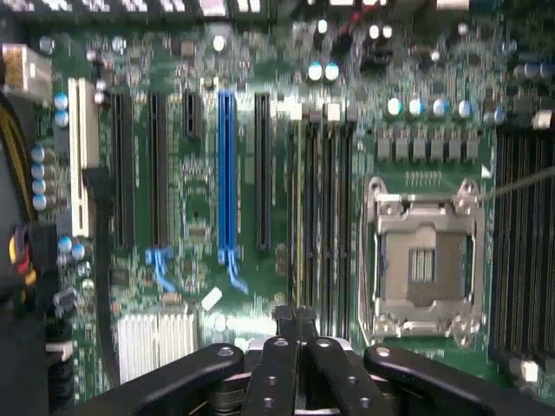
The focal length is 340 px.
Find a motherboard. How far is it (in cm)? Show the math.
Location: (230, 172)
Opposite edges: (36, 209), (495, 190)
Size in pixels = √((495 - 36)² + (209 - 190)²) = 459 px
Real size ≈ 27.5 cm
Distance = focal length · real size / size in pixels = 340 · 27.5 / 459 = 20.4 cm
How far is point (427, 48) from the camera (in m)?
0.20
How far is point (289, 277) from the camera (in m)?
0.20
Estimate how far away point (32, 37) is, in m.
0.20
